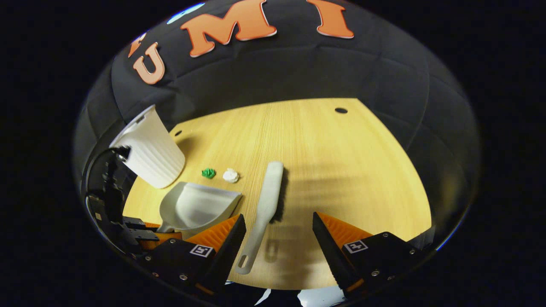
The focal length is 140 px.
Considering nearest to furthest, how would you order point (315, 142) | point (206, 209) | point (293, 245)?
point (293, 245) → point (206, 209) → point (315, 142)

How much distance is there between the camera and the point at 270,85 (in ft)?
1.557

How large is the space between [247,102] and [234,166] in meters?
0.374

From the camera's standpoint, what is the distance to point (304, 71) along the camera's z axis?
1.319ft

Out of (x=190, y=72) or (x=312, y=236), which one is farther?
(x=190, y=72)

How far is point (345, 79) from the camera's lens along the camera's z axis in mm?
399

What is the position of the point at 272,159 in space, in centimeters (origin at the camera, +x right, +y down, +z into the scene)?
(-0.2, 0.7, 32.3)

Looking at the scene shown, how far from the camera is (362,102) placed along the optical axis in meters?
0.477

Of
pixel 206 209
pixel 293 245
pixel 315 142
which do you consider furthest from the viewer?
pixel 315 142

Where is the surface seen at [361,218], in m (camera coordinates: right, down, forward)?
(0.160, 0.126, 0.185)

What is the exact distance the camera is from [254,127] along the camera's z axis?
1.428 ft

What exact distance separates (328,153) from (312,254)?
25.2 cm

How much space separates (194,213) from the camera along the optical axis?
0.799 feet

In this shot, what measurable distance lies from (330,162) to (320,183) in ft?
0.218

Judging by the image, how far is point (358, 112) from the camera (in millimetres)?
401

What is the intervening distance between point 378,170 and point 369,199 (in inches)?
3.41

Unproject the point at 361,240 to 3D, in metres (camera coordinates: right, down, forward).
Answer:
(0.064, 0.069, 0.065)

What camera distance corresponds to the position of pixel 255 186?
0.279 m

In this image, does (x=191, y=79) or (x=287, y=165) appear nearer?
(x=287, y=165)

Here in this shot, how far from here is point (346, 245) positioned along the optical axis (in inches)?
2.56

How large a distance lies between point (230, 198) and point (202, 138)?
12.43 inches

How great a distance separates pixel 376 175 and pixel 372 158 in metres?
0.051
